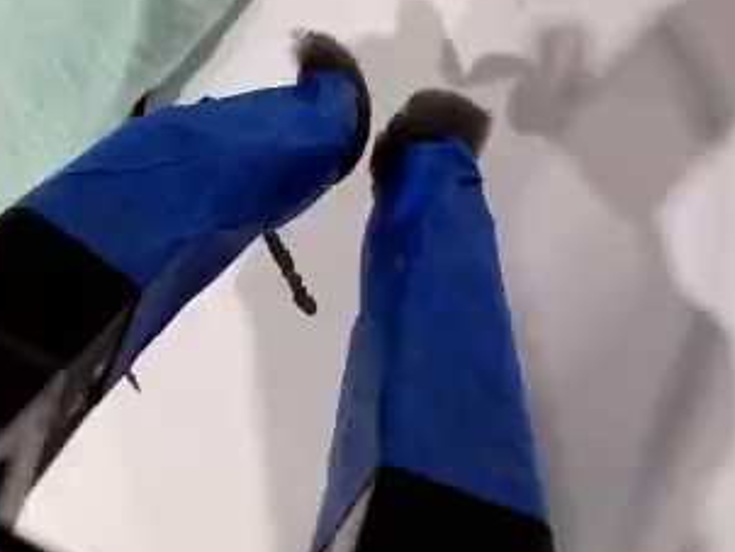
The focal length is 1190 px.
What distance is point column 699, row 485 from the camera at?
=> The camera is 0.185 m from point column 699, row 485.
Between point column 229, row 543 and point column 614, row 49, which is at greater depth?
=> It would be point column 229, row 543.
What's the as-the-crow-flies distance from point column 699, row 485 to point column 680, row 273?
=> Straight line: 0.033 m.
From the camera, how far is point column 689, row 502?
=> 0.186 m.
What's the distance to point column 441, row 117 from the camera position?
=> About 0.192 m.
